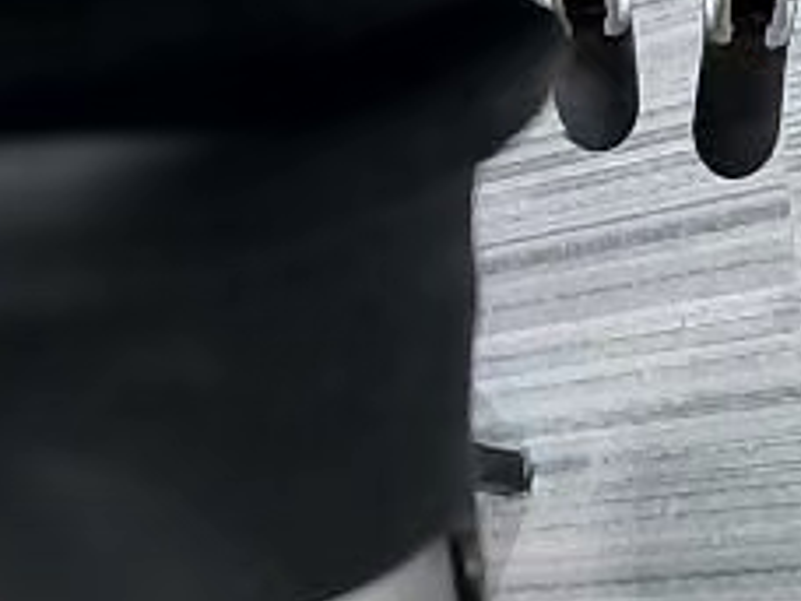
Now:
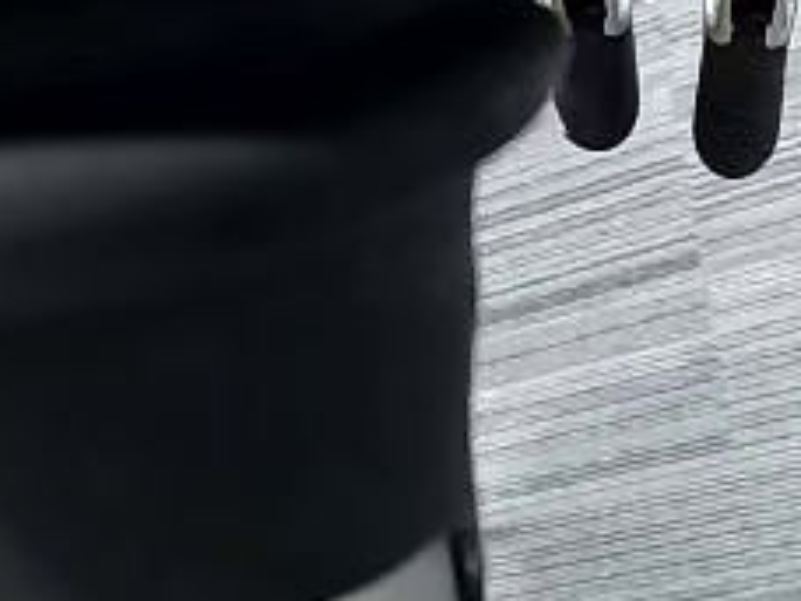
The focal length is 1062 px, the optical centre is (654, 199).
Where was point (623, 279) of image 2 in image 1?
[708, 224]
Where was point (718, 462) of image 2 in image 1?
[793, 412]
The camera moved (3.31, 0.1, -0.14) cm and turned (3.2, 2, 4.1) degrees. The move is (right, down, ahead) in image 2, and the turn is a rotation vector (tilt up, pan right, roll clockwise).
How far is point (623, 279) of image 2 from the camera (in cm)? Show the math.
Match in image 1: (708, 224)
Lens distortion: small
Corrected for the turn = (708, 224) rotated by (-3.2, -2, -4.1) degrees = (675, 281)
Shift in x = 675 − 623 = 52 px
Pixels from centre = 675 − 654 = 21 px
Depth = (focal length × move right − pixels from centre × move ahead) ÷ shift = (1062 × 3.31 − 21 × (-0.14)) ÷ 52 = (3515.22 − (-2.94)) ÷ 52 = 3518.16 ÷ 52 = 67.7 cm
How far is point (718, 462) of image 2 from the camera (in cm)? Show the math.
Match in image 1: (793, 412)
Lens distortion: small
Corrected for the turn = (793, 412) rotated by (-3.2, -2, -4.1) degrees = (774, 464)
Shift in x = 774 − 718 = 56 px
Pixels from centre = 774 − 654 = 120 px
Depth = (focal length × move right − pixels from centre × move ahead) ÷ shift = (1062 × 3.31 − 120 × (-0.14)) ÷ 56 = (3515.22 − (-16.8)) ÷ 56 = 3532.02 ÷ 56 = 63.1 cm
